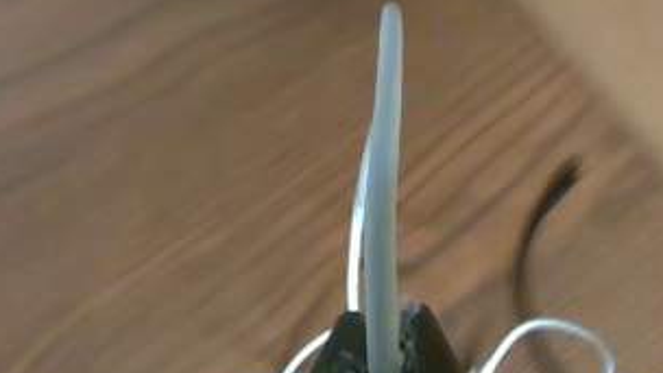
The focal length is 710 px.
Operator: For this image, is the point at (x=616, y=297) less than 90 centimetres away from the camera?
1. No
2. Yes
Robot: 2
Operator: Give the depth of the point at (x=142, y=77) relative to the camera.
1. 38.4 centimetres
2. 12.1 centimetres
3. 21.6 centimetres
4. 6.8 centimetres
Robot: 1
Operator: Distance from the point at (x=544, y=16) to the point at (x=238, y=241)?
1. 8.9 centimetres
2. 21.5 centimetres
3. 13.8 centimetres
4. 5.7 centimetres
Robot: 2
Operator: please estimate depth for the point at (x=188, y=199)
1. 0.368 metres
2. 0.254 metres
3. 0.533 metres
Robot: 1
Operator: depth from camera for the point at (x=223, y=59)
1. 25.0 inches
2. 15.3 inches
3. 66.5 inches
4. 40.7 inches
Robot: 2
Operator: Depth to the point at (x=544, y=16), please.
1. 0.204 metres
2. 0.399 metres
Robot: 2
